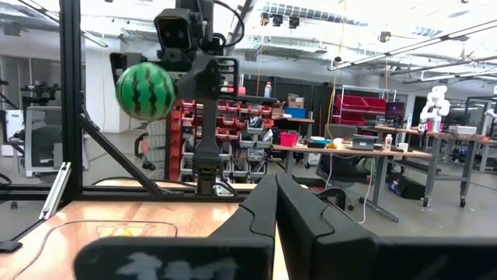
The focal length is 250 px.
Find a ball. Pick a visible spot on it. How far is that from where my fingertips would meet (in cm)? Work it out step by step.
Where the fingertips would meet: pixel (274, 184), depth ≈ 10.9 cm
Ball: pixel (145, 93), depth ≈ 25.9 cm
Forward = object depth − fingertip depth = 25.9 − 10.9 = 15.0 cm
Right of the fingertips ≈ -11.8 cm
Down from the fingertips ≈ -6.8 cm
Distance = √(forward² + right² + down²) = √(15.0² + (-11.8)² + (-6.8)²) = 20.3 cm
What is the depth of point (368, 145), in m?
2.901
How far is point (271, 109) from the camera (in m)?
2.524
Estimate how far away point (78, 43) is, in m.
0.647
